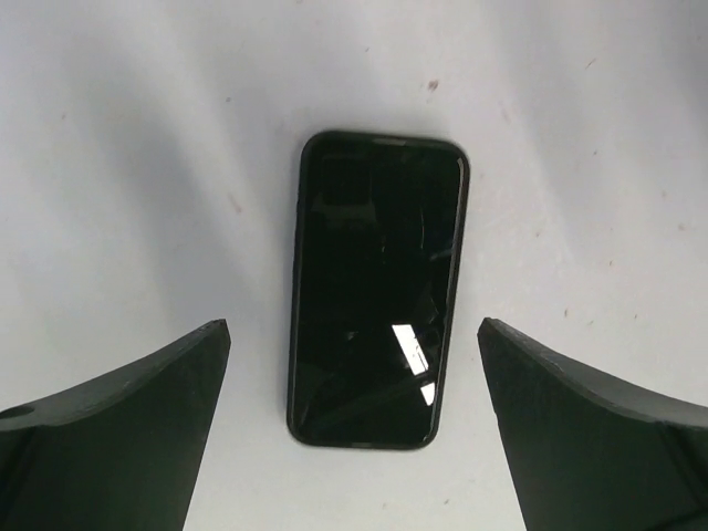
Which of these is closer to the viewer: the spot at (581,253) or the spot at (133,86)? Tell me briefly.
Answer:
The spot at (133,86) is closest.
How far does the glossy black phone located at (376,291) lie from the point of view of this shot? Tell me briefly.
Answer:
Maybe 203 mm.
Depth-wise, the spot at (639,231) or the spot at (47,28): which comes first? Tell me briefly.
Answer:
The spot at (47,28), by the look of it.
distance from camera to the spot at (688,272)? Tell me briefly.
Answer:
It's about 222 mm away.
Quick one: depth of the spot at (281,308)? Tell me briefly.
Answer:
The depth is 210 mm.
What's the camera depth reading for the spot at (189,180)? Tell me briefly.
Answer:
Approximately 195 mm.
